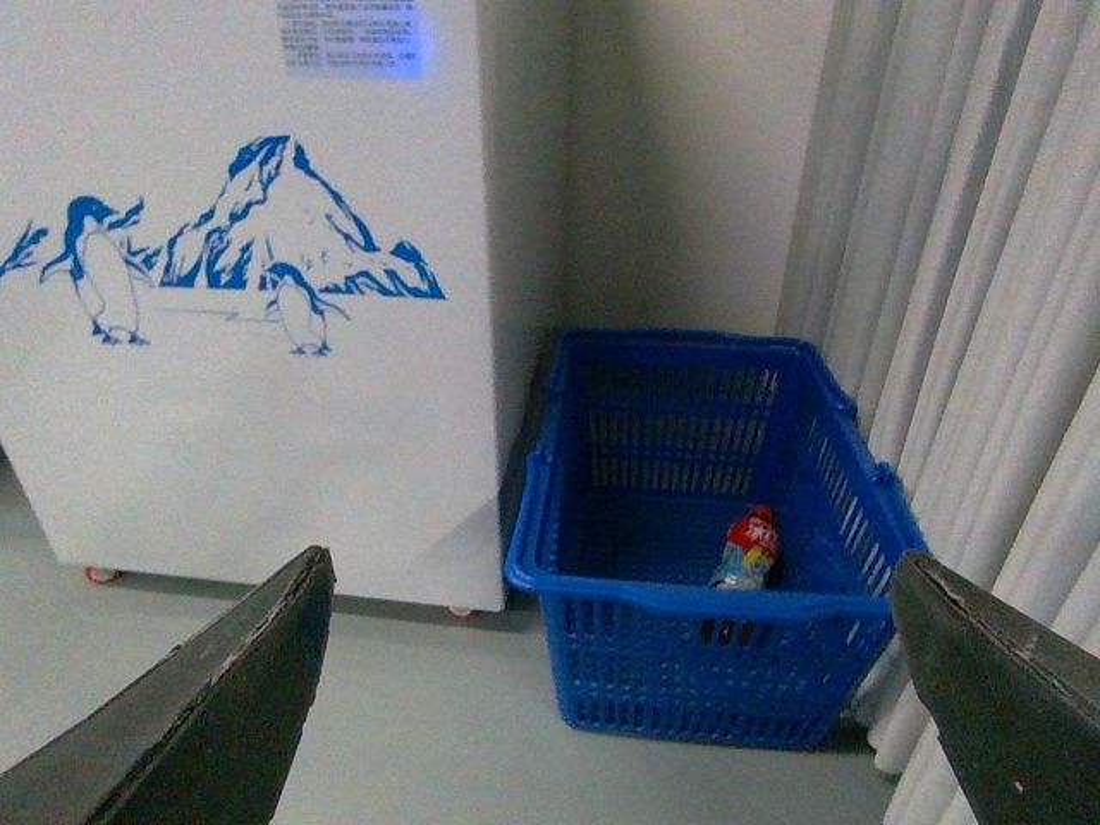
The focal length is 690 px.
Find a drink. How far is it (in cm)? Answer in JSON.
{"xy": [748, 547], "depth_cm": 80.6}
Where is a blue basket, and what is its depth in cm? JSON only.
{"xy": [688, 645], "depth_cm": 60.0}
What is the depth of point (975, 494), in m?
0.48
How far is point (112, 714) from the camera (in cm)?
6.8
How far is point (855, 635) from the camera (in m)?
0.55
